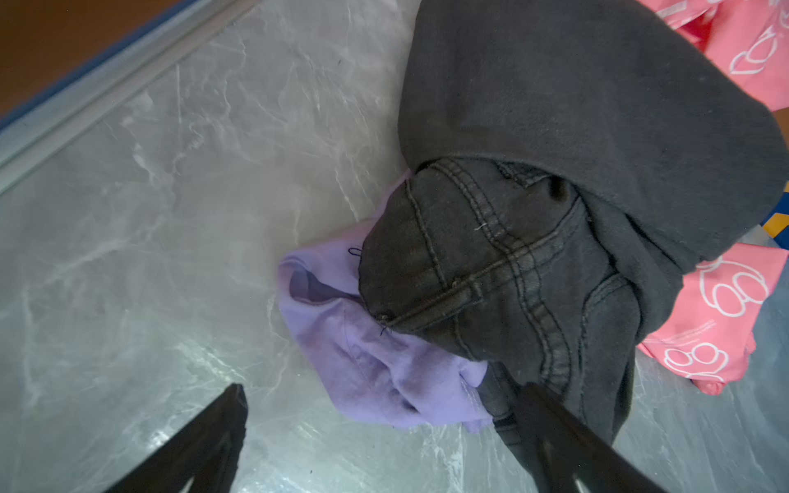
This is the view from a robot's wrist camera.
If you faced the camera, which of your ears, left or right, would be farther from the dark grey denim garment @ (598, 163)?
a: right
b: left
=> a: right
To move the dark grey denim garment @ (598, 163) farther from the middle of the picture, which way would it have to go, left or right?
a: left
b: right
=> b: right
